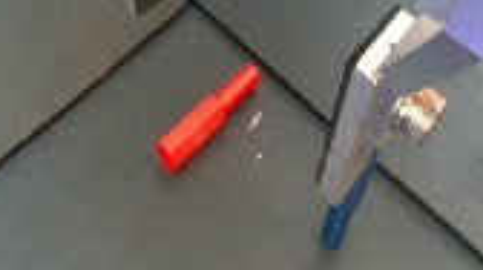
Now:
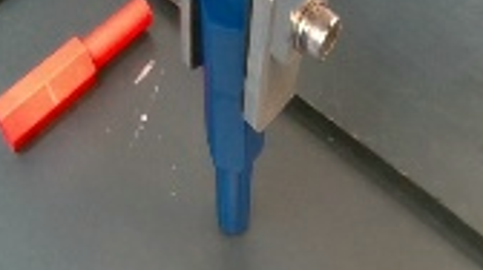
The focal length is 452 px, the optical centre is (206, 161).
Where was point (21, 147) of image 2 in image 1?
[176, 171]
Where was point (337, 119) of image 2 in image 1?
[394, 171]
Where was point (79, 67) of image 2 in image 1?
[215, 117]
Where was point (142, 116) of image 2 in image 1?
[258, 155]
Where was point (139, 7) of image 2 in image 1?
[251, 72]
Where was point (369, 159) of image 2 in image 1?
[413, 200]
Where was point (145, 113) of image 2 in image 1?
[260, 153]
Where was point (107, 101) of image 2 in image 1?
[231, 142]
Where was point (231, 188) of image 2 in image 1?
[335, 217]
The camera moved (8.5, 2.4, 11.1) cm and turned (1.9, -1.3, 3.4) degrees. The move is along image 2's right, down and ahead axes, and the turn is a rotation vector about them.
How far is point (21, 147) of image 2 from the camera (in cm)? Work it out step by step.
In image 1: (176, 171)
Lens distortion: small
With the camera's turn undone = (176, 171) rotated by (-1.9, 1.3, -3.4) degrees = (187, 187)
Disparity in x = 187 − 21 = 166 px
Pixels from centre = 187 − 206 = -19 px
Depth = (focal length × move right − pixels from centre × move ahead) / disparity = (452 × 8.5 − (-19) × 11.1) / 166 = (3842 − (-210.9)) / 166 = 4052.9 / 166 = 24.4 cm
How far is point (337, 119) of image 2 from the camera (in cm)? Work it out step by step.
In image 1: (394, 171)
Lens distortion: small, but non-square pixels can throw off triangulation
Estimated depth ≈ 22.6 cm
